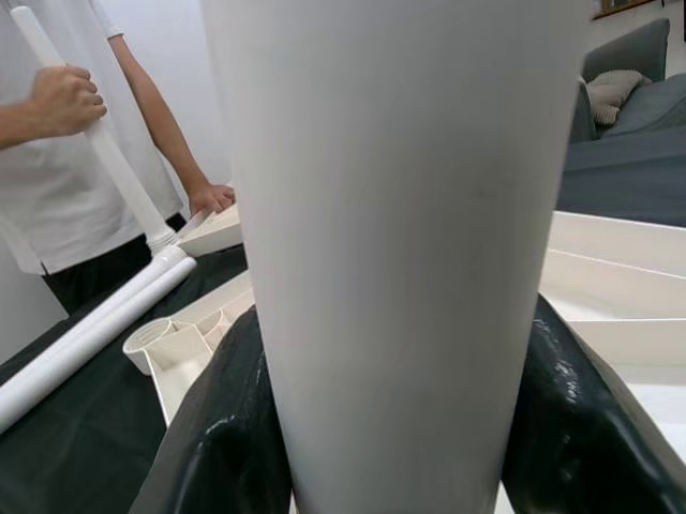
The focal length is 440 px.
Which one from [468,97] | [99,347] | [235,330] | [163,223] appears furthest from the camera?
[163,223]

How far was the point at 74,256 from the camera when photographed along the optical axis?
87.6cm

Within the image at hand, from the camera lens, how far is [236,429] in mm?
57

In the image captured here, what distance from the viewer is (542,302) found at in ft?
0.237

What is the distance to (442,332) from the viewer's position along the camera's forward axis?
54mm

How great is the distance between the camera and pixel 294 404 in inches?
2.38

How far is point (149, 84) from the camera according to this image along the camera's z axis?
0.913 meters

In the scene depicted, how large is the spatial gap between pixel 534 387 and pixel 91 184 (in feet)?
3.213

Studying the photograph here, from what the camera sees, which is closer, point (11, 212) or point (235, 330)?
point (235, 330)

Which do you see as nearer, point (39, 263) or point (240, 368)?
point (240, 368)

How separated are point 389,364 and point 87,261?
3.298 ft

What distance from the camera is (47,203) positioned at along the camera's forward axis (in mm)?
851

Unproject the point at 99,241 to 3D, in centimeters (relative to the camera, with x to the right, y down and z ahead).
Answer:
(-50.3, -2.5, 87.6)

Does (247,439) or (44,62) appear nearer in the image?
(247,439)

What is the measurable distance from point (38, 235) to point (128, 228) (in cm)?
16.8

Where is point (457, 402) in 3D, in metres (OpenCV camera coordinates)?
(0.015, 0.020, 0.057)

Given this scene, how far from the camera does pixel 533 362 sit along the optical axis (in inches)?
2.45

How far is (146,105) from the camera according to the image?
0.904m

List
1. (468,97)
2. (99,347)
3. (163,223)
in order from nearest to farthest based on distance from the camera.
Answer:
1. (468,97)
2. (99,347)
3. (163,223)

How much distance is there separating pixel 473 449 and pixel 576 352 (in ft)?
0.067

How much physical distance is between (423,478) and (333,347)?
2.4 cm

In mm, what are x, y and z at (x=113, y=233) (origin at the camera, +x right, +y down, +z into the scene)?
(-478, -41, 882)

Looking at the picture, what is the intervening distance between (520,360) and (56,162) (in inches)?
38.80
